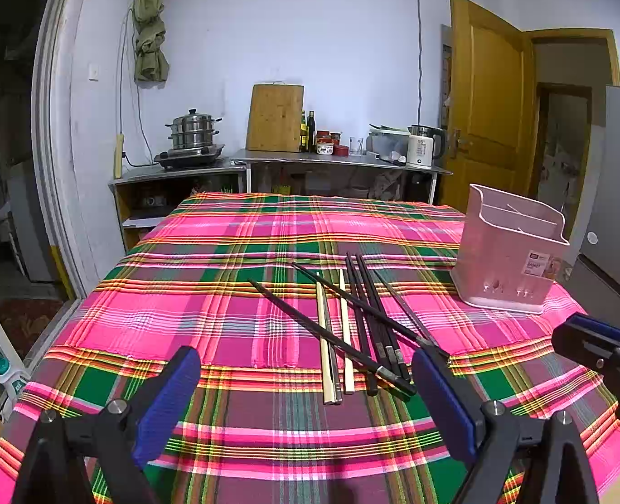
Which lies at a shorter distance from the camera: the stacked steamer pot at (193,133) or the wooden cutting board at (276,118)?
the stacked steamer pot

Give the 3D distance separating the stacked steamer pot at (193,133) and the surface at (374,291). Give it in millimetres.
about 1334 millimetres

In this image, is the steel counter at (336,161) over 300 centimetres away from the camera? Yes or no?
no

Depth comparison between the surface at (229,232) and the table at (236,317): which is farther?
the surface at (229,232)

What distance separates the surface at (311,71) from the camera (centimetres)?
about 148.0 centimetres

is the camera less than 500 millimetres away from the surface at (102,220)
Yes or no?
no

